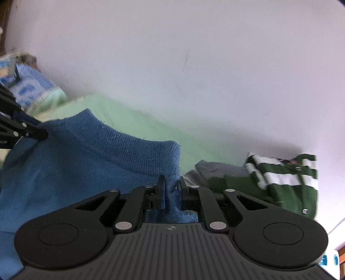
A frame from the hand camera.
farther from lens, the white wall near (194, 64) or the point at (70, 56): The point at (70, 56).
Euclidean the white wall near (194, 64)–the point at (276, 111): 0.233 m.
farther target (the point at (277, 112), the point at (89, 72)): The point at (89, 72).
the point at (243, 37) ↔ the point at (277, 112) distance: 0.198 m.
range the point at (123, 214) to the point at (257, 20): 0.420 m.
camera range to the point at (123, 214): 0.063 m.
